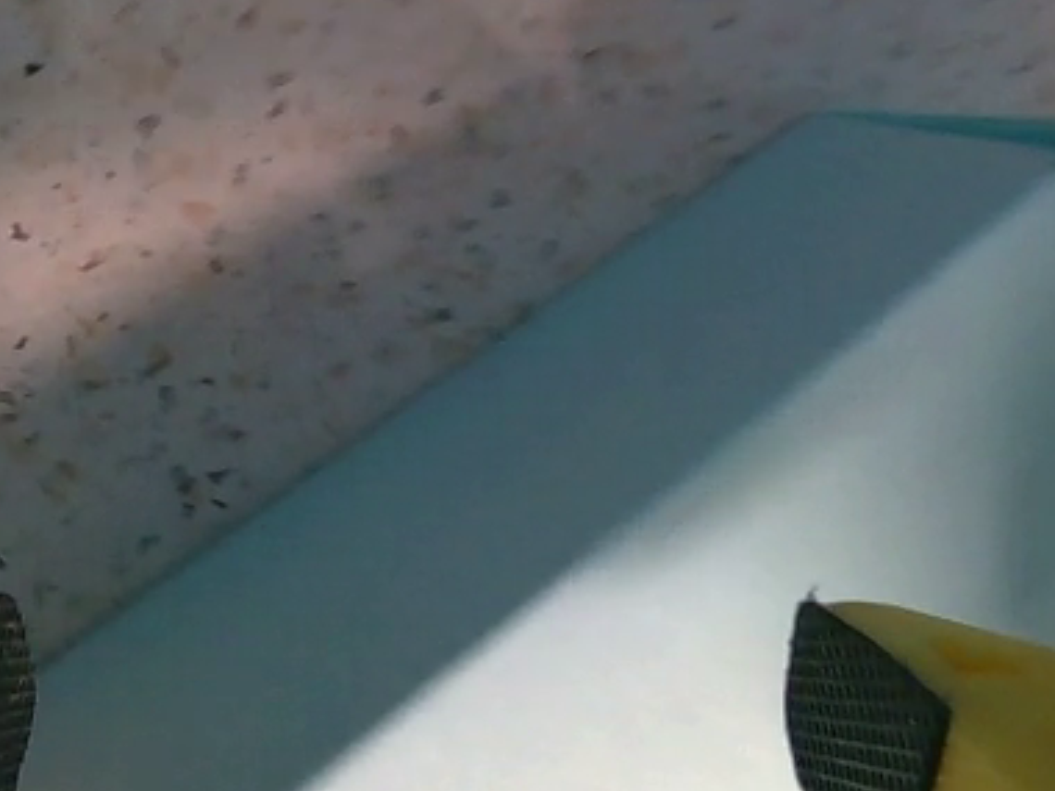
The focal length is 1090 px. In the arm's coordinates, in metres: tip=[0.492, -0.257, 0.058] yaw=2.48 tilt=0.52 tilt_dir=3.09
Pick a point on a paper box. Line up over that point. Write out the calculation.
Paper box: pixel (470, 686)
Going straight down, the gripper lands at: (317, 547)
Error right in the picture: about 0.007 m
Error up in the picture: about -0.006 m
Picture right, in the arm's axes = (cos(yaw), sin(yaw)) = (cos(2.48), sin(2.48)) = (-0.789, 0.614)
Picture up, in the arm's axes = (-sin(yaw), cos(yaw)) = (-0.614, -0.789)
Move = error right * picture right + error up * picture up = 0.007 * (-0.789, 0.614) + (-0.006) * (-0.614, -0.789) = (-0.002, 0.009) m
Target = tip + move = (0.492, -0.257) + (-0.002, 0.009) = (0.490, -0.248) m
Distance to move = sqrt((-0.002)^2 + 0.009^2) = 0.009 m
Lined up already (within 0.02 m)? 0.009 < 0.02, so yes
